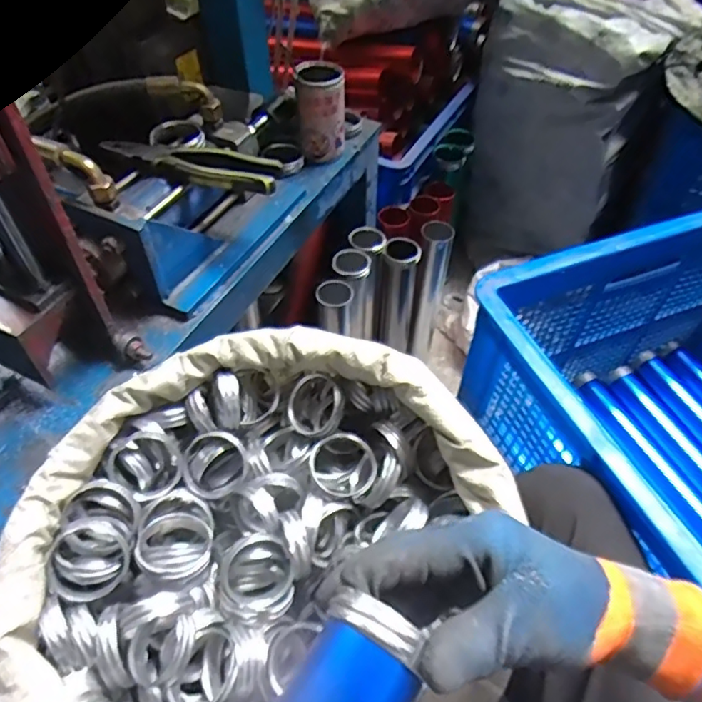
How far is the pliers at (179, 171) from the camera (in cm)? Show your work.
Edge pixels: (99, 147), (276, 178)
True size across the view: about 19.5 cm
Size in pixels = sqrt((276 - 99)^2 + (178 - 147)^2) = 180 px
Focal length: about 570 px
Distance from the camera = focal length * true size / size in pixels = 570 * 19.5 / 180 = 61.8 cm
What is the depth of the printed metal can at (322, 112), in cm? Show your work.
Edge pixels: (319, 60), (319, 163)
True size across the view: about 13.9 cm
Size in pixels = 163 - 60 = 103 px
Distance from the camera = focal length * true size / size in pixels = 570 * 13.9 / 103 = 76.9 cm
